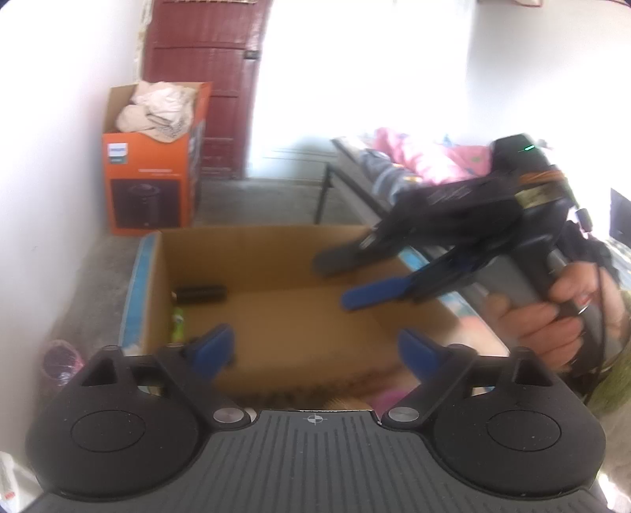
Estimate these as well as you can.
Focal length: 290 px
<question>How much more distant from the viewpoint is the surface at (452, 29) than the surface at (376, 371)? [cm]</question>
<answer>141.9</answer>
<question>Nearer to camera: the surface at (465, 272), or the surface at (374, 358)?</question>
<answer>surface at (465, 272)</answer>
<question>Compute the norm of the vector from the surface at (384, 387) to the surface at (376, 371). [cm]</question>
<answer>5.2</answer>
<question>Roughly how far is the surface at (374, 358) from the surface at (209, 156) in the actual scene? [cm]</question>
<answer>198.5</answer>
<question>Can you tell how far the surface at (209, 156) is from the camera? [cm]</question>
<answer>187.5</answer>
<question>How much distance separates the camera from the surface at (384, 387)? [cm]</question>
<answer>30.4</answer>
